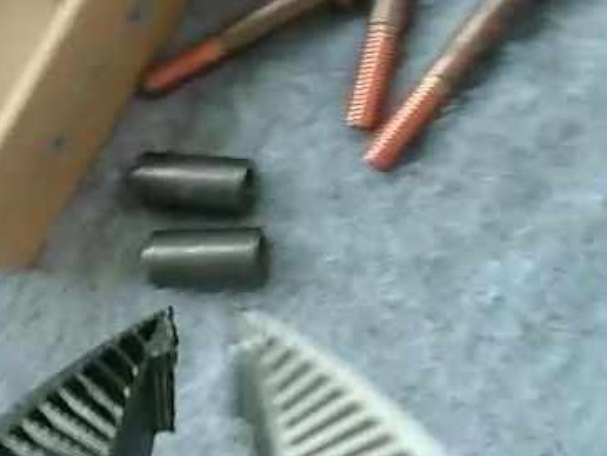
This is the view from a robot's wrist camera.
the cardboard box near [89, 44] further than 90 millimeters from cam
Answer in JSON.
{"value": true}
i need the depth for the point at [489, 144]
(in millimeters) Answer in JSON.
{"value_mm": 214}
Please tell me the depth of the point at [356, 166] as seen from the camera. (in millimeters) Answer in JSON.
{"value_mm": 223}
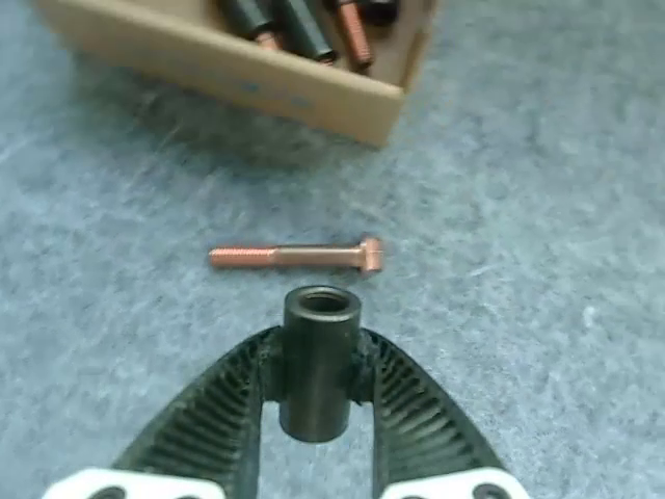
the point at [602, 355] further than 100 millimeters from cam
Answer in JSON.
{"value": true}
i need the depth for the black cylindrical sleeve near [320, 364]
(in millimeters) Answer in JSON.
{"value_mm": 106}
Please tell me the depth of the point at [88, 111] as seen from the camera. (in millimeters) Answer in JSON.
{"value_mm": 213}
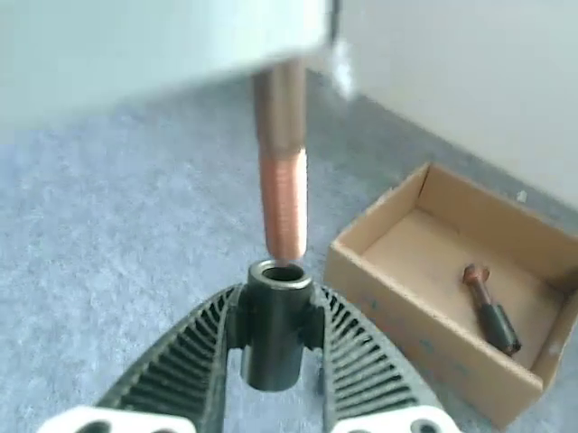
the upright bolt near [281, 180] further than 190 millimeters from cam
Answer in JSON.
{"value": false}
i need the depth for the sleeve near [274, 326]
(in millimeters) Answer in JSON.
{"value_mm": 113}
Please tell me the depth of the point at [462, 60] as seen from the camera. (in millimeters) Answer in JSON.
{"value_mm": 459}
